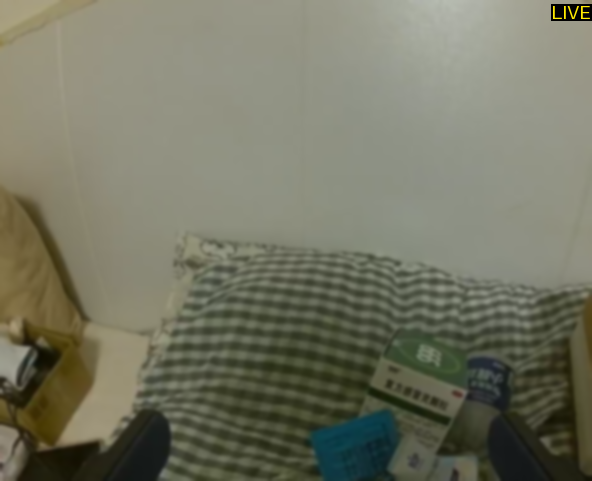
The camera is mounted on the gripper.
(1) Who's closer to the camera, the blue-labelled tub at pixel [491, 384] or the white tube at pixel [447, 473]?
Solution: The white tube.
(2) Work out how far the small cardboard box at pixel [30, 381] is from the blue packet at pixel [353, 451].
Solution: ~49.4 centimeters.
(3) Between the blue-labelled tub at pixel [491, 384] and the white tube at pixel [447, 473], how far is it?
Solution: ~11.1 centimeters.
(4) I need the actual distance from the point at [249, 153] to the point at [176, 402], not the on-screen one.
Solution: ~31.9 centimeters.
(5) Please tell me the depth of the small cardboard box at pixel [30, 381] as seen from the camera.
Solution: ~45.6 centimeters.
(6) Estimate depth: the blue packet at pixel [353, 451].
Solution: ~26.1 centimeters.
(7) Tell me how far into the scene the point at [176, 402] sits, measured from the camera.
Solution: ~35.7 centimeters.
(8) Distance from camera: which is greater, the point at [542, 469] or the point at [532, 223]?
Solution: The point at [532, 223].
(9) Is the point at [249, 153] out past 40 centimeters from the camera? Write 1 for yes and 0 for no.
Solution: 1
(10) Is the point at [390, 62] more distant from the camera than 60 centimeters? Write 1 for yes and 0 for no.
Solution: 0
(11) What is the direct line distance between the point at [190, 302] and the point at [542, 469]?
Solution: ~44.5 centimeters.
